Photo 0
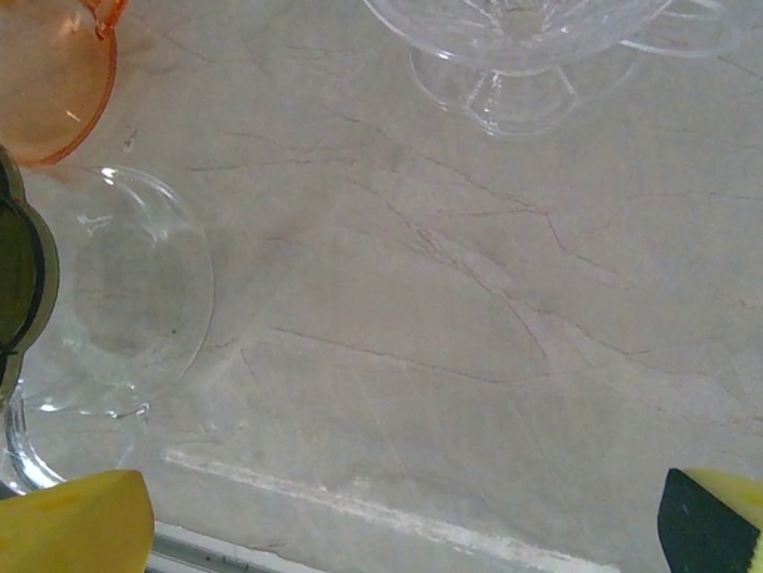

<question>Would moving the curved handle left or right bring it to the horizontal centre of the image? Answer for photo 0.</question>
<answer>left</answer>
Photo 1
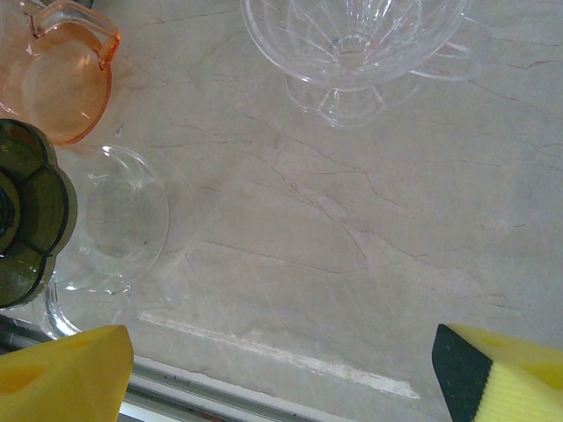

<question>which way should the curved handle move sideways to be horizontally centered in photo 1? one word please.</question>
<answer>left</answer>
